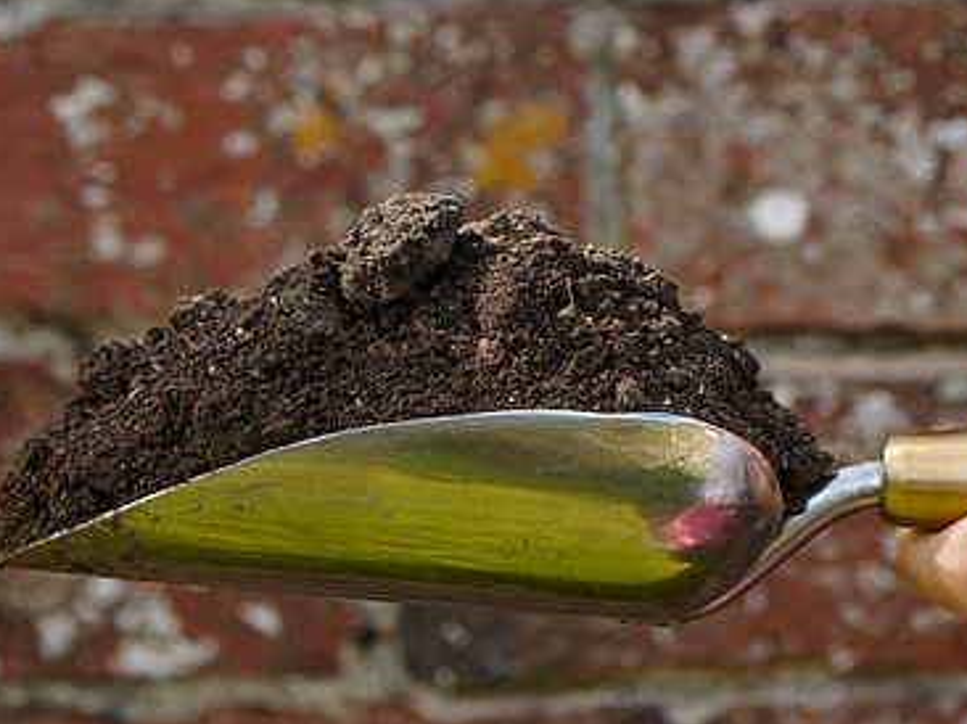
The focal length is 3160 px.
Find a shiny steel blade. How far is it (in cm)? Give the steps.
Pixel: (458, 519)
Edge pixels: (3, 561), (780, 503)
Size in pixels = √((780 − 3)² + (561 − 503)²) = 779 px
Physical size ≈ 14.0 cm
Distance from the camera = focal length × physical size ÷ size in pixels = 3160 × 14.0 ÷ 779 = 56.8 cm
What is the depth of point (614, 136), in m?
0.748
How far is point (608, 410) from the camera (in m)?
0.569
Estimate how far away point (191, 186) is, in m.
0.752
